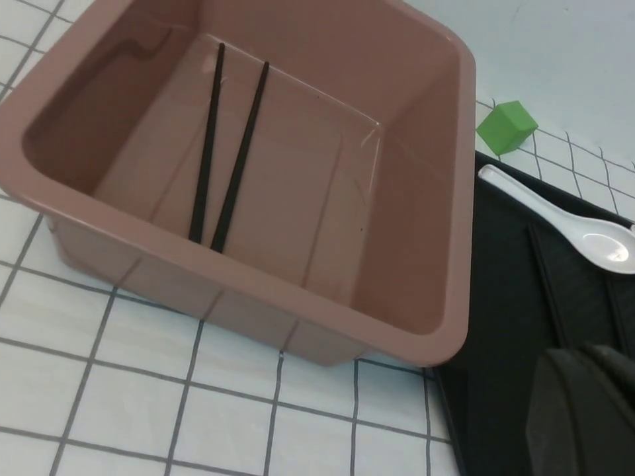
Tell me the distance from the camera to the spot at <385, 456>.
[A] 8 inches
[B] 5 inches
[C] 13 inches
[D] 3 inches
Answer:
[C] 13 inches
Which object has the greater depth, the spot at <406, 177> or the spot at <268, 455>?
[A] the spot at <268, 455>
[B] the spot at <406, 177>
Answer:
[B] the spot at <406, 177>
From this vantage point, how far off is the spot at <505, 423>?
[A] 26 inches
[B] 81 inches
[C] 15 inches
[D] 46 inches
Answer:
[C] 15 inches
